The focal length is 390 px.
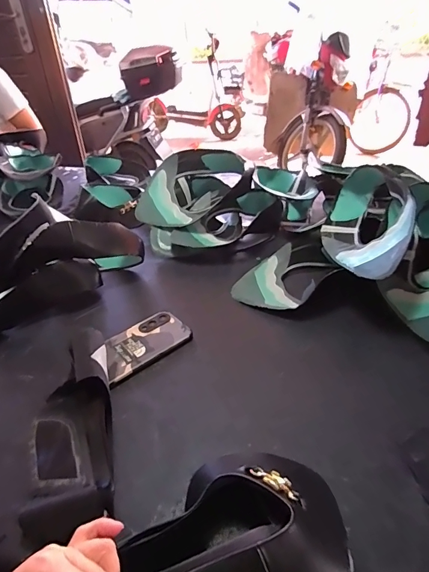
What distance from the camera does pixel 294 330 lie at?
58.0 centimetres

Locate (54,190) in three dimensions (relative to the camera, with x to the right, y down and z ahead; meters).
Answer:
(-0.422, -0.253, 1.022)

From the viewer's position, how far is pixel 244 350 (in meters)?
0.552

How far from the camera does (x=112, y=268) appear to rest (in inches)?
28.92

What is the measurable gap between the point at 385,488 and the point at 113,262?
1.827ft

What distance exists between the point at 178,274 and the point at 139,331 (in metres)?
0.170

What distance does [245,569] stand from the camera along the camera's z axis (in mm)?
291

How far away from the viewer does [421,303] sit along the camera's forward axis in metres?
0.575

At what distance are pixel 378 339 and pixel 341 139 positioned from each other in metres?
2.449

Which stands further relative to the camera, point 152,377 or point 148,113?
point 148,113

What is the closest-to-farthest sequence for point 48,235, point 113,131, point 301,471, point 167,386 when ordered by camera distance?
point 301,471 → point 167,386 → point 48,235 → point 113,131

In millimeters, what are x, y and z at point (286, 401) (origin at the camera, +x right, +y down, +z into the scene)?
(90, 145, 485)

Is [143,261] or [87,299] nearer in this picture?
[87,299]

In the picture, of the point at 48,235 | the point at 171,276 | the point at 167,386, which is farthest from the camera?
the point at 171,276

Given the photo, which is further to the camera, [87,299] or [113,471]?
[87,299]

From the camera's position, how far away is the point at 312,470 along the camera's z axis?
15.93 inches

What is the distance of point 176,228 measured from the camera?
0.772m

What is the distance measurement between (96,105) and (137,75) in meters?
0.372

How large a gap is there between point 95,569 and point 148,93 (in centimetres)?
257.7

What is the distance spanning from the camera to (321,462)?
16.48 inches

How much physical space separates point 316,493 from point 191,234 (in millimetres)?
516

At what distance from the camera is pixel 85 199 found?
0.885 metres

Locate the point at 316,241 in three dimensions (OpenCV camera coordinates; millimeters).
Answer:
(188, -82, 709)
